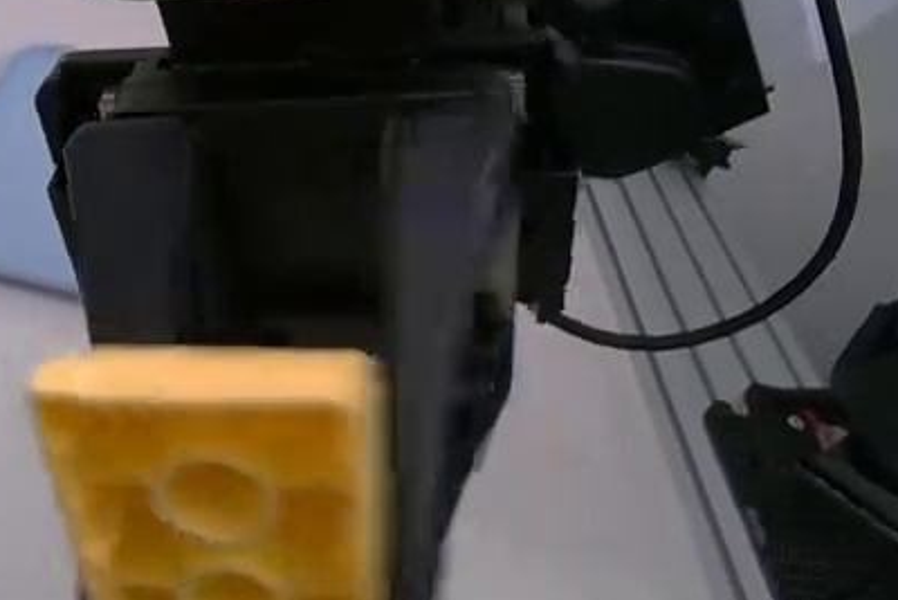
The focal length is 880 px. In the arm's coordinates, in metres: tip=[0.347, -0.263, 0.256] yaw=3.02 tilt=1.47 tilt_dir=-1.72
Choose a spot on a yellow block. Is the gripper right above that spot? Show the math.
Yellow block: pixel (218, 475)
Going straight down, the gripper lands at: (353, 511)
Gap right in the image ~ -0.016 m
Gap up in the image ~ -0.003 m
Image right, in the arm's axes = (cos(yaw), sin(yaw)) = (cos(3.02), sin(3.02)) = (-0.993, 0.121)
Image up, in the arm's axes = (-sin(yaw), cos(yaw)) = (-0.121, -0.993)
Move = gap right * image right + gap up * image up = -0.016 * (-0.993, 0.121) + (-0.003) * (-0.121, -0.993) = (0.016, 0.001) m
New position = tip + move = (0.347, -0.263) + (0.016, 0.001) = (0.363, -0.262) m
Distance to move = sqrt(0.016**2 + 0.001**2) = 0.016 m
Lined up (within 0.02 m)? 0.016 < 0.02, so yes
